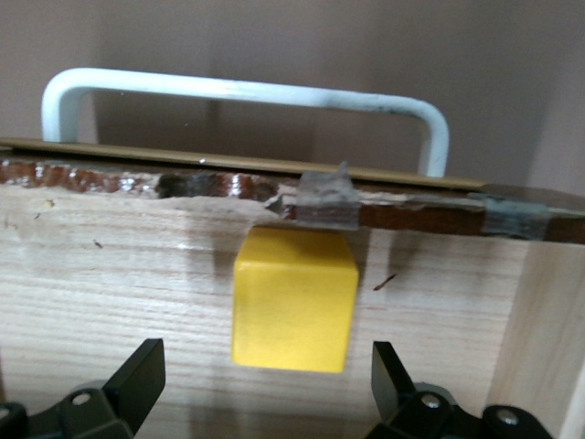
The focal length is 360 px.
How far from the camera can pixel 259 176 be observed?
0.126 m

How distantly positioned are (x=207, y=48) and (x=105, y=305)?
19.5 cm

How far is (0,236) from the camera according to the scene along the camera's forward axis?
0.617 ft

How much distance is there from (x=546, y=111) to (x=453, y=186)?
0.690 feet

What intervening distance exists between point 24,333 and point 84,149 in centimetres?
14.1

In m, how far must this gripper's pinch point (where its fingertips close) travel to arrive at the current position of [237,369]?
0.060

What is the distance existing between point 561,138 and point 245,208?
0.282 metres

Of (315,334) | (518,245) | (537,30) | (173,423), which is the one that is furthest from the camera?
(537,30)

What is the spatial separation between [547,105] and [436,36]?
105 millimetres

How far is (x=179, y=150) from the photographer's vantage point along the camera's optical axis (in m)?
0.290

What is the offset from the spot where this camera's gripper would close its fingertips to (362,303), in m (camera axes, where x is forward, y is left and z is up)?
(0.034, -0.049, 0.014)

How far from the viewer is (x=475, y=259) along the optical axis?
0.186m

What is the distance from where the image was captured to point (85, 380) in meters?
0.214

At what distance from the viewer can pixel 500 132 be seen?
0.280 meters

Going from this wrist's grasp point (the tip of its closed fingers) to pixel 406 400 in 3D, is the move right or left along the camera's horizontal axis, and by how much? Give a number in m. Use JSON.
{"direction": "right", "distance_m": 0.046}

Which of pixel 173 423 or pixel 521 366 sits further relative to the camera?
pixel 173 423

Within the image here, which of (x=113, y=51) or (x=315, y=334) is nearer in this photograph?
(x=315, y=334)

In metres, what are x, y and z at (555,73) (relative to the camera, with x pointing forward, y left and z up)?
(0.267, -0.198, 0.112)

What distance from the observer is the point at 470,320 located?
197 mm

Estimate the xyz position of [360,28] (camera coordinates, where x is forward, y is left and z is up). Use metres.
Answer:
(0.260, -0.049, 0.142)

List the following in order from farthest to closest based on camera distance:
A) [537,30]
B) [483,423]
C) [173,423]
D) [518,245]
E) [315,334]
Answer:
[537,30], [173,423], [518,245], [315,334], [483,423]

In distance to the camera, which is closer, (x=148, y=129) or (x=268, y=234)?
(x=268, y=234)

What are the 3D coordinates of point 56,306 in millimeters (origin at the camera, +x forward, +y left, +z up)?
(199, 136, -49)

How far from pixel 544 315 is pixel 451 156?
6.04 inches

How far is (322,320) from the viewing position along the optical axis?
0.504ft

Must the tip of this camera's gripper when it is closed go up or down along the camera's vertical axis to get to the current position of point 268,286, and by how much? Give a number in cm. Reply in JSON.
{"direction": "up", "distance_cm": 3.2}

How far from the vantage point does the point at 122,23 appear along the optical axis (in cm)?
26.3
